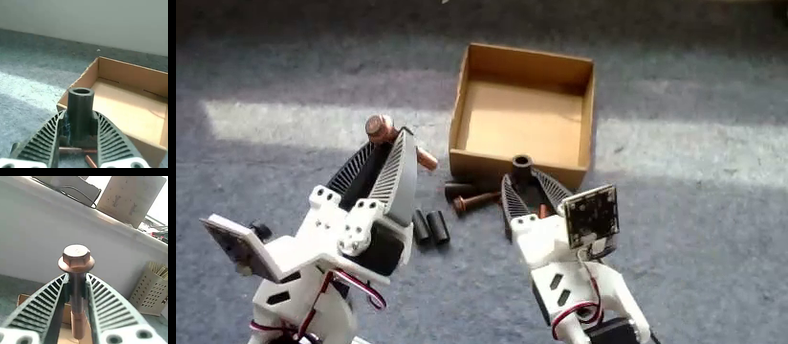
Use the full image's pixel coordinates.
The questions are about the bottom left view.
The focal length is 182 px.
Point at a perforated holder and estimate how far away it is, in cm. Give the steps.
Location: (155, 288)
Endpoints: (143, 313), (162, 278)
Apparent size = √((162 - 143)² + (313 - 278)²) = 40 px
True size ≈ 15.3 cm
Depth = focal length × true size / apparent size = 182 × 15.3 / 40 = 69.6 cm
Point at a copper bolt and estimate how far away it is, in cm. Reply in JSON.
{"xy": [76, 276], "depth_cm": 11.8}
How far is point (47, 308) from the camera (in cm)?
9.7
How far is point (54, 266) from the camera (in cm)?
56.2
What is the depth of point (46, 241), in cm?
51.9
